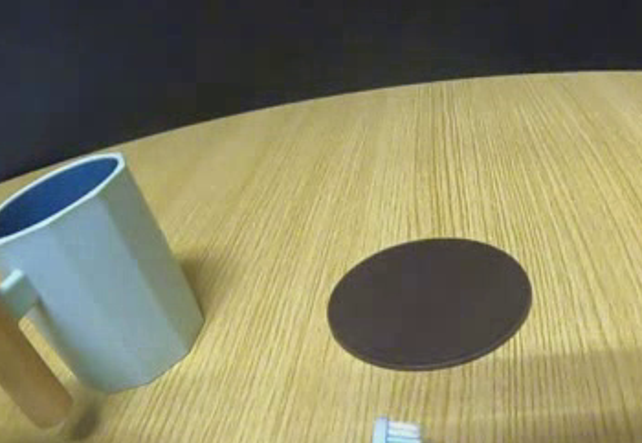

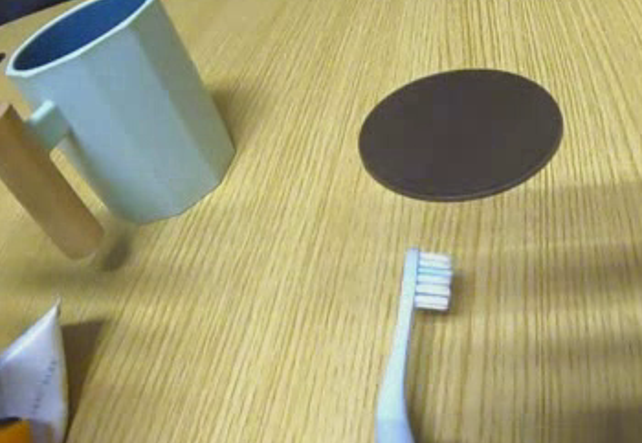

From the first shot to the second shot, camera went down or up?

down

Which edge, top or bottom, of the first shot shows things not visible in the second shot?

top

